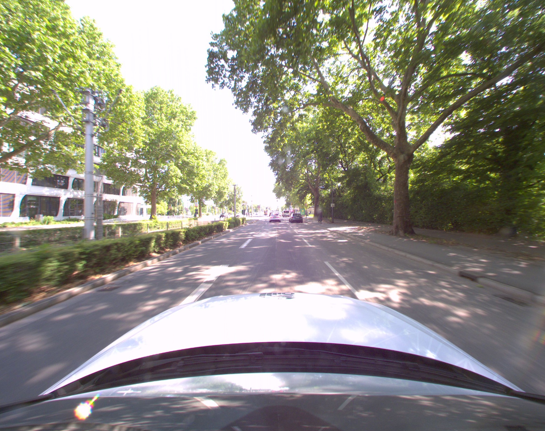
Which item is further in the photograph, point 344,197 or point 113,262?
point 344,197

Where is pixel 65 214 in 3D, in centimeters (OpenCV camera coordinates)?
(-3438, -12, 3599)

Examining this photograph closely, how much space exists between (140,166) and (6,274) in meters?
36.4

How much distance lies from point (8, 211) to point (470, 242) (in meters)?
47.1

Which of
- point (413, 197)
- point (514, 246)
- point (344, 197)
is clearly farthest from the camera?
point (344, 197)

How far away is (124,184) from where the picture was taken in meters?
36.4

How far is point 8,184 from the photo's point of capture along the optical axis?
92.6 ft

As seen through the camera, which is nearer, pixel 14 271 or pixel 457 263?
pixel 14 271

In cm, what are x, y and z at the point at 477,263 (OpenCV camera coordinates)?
(554, 129, 580)

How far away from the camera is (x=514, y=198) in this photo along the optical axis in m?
10.2

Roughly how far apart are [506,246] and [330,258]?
6736 mm

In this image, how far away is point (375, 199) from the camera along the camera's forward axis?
22.4m

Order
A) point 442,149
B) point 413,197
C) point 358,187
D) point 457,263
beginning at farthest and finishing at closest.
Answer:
point 358,187 → point 413,197 → point 442,149 → point 457,263

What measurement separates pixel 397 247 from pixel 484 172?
728 cm

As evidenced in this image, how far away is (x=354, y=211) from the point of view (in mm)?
27857

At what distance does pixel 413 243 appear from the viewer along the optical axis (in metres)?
9.32

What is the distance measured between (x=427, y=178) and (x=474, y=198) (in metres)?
3.42

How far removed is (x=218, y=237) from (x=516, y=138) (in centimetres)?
1616

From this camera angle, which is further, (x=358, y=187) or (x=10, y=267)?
(x=358, y=187)

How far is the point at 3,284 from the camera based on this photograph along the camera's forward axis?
365 centimetres

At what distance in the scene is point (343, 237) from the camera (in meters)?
13.6

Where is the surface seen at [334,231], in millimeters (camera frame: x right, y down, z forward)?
(4871, 1203, 16935)

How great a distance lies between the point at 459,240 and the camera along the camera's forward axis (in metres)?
9.83
